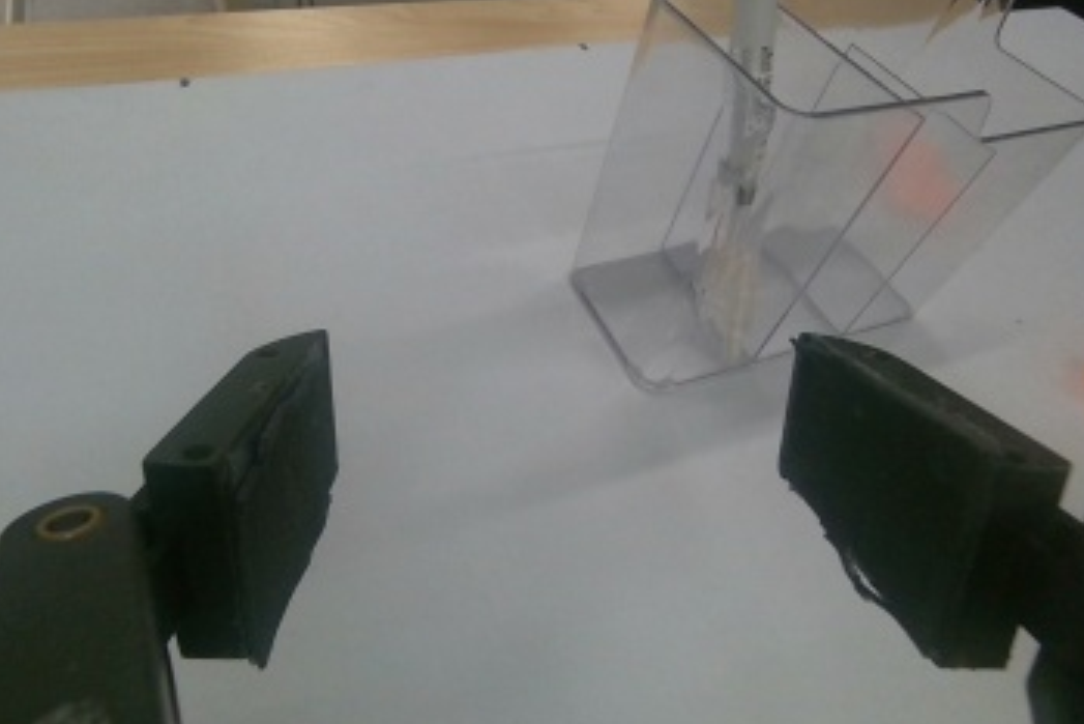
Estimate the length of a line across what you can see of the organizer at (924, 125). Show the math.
Real size ≈ 13.3 cm
Opposite edges: (597, 191), (1029, 191)
Size in pixels = 1029 − 597 = 432 px
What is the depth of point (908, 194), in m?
0.182
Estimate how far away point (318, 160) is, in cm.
26.9
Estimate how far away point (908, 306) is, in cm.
24.8
